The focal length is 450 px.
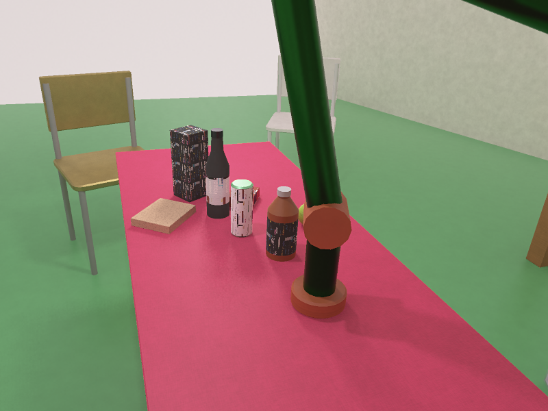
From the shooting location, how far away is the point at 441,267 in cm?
230.4

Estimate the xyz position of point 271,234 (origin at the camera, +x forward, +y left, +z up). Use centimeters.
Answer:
(98.4, 0.5, -6.4)

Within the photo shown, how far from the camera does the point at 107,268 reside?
217.7 cm

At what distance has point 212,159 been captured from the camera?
1114 millimetres

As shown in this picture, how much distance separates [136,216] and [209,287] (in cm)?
33.5

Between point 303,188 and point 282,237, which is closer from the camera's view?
point 282,237

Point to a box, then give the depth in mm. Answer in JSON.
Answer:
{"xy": [189, 162], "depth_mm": 1208}

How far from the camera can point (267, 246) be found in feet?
3.312

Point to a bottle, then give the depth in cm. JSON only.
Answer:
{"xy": [217, 178], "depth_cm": 112.5}

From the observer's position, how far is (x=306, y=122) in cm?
69.6

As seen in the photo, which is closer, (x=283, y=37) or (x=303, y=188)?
(x=283, y=37)

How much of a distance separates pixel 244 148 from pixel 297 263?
2.611 ft

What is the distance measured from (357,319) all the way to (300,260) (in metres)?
0.218

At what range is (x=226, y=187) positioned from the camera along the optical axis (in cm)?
114.9

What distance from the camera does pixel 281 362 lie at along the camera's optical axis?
2.408ft

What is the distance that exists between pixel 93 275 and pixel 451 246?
1885 mm

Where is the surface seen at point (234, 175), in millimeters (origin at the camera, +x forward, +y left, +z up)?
(1448, 127, 96)

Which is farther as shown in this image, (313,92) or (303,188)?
(303,188)

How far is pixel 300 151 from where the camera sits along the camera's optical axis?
730mm
